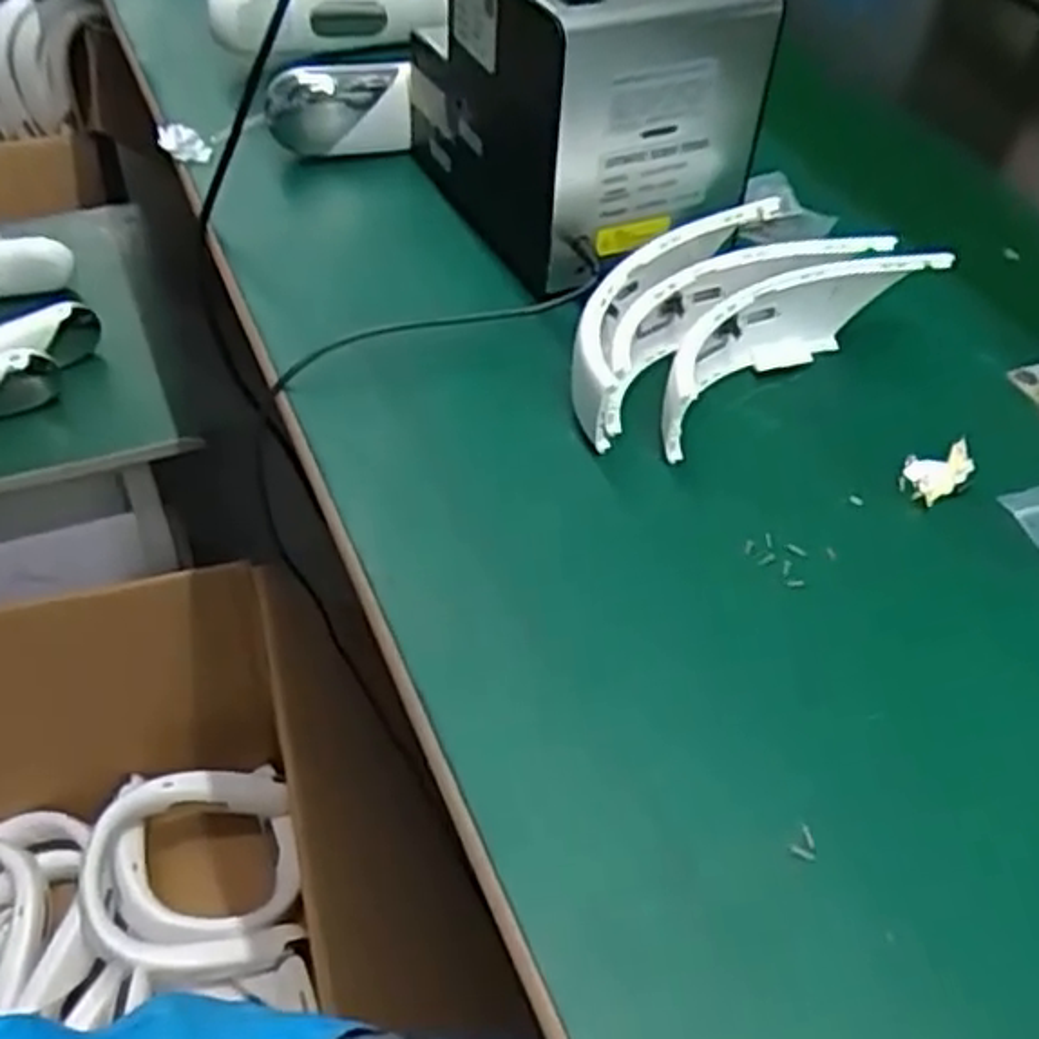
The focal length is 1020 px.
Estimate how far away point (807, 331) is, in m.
0.476
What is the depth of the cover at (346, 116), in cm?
64.1
